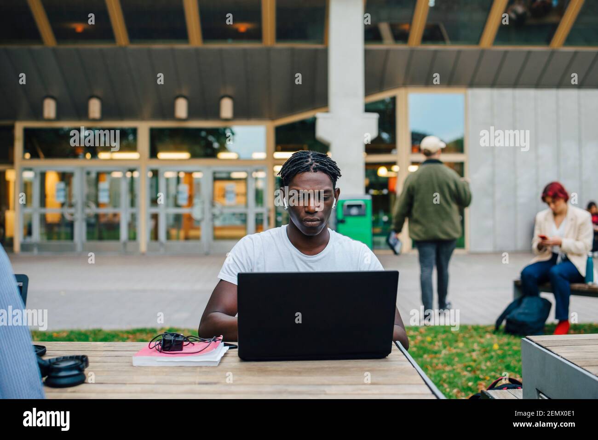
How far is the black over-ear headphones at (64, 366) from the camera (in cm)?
143.9
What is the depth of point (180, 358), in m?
1.620
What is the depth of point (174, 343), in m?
1.679
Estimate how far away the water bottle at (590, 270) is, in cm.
468.0
